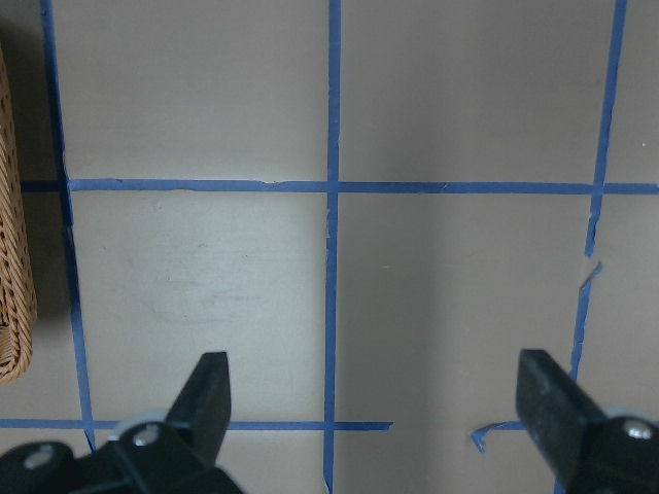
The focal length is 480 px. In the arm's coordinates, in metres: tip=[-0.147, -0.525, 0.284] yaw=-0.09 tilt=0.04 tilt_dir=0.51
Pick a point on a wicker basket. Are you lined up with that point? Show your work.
Wicker basket: at (16, 287)
Going straight down, the gripper lands at: (347, 230)
Error right in the image ≈ -0.263 m
Error up in the image ≈ -0.032 m
Image right, in the arm's axes = (cos(yaw), sin(yaw)) = (cos(-0.09), sin(-0.09)) = (0.996, -0.090)
Image up, in the arm's axes = (-sin(yaw), cos(yaw)) = (0.090, 0.996)
Move = error right · image right + error up · image up = -0.263 · (0.996, -0.090) + (-0.032) · (0.090, 0.996) = (-0.265, -0.008) m
Goal = tip + move = (-0.147, -0.525) + (-0.265, -0.008) = (-0.412, -0.533) m
Distance to move = √((-0.265)² + (-0.008)²) = 0.265 m
Lined up (within 0.02 m)? 0.265 ≥ 0.02, so no
